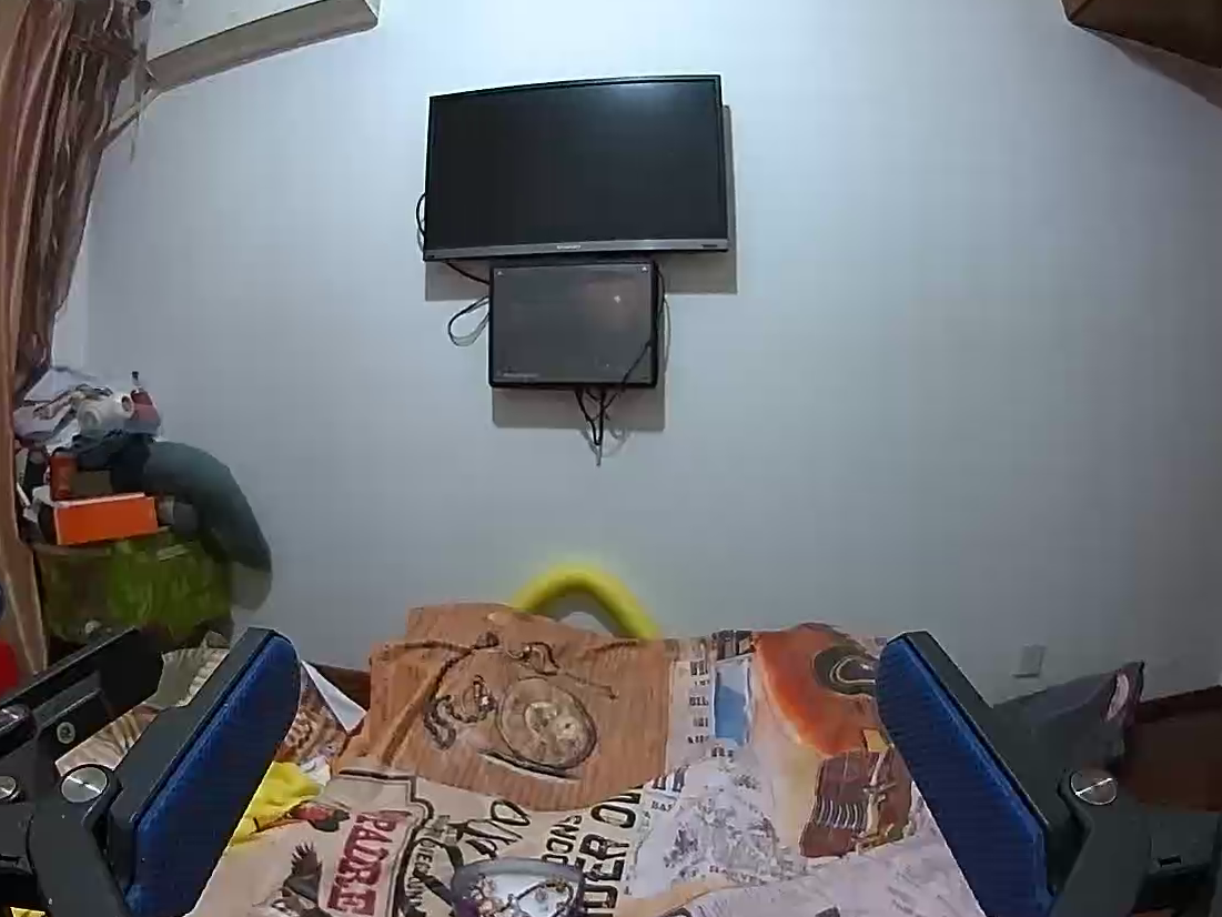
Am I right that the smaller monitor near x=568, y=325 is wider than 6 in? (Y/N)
Y

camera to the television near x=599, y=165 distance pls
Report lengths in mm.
The depth is 1522 mm.

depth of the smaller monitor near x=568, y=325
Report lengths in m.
1.562 m, roughly.

